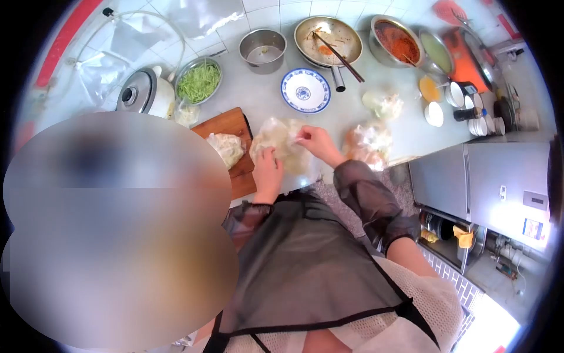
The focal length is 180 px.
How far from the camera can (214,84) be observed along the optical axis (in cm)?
54.9

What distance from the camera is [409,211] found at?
1.417 m

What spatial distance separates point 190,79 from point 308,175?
0.571 metres

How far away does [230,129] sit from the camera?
1.879 ft

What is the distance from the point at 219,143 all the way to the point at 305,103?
1.031 ft

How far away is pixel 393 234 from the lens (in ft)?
1.042

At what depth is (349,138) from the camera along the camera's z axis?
56.8 cm

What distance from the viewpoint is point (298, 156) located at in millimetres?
567

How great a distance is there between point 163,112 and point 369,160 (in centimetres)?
71.5

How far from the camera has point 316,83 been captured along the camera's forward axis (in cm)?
56.1

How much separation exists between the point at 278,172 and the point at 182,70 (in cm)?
55.5

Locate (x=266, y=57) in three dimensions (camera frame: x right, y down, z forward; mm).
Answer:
(-80, -478, 580)

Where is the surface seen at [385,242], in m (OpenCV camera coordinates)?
(0.212, 0.134, 0.334)

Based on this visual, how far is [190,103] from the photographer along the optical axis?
1.746 ft

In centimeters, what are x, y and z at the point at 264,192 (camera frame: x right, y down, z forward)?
(-5.5, 2.7, 43.8)

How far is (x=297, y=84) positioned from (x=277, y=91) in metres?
0.080

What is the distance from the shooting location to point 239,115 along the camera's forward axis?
0.579 metres
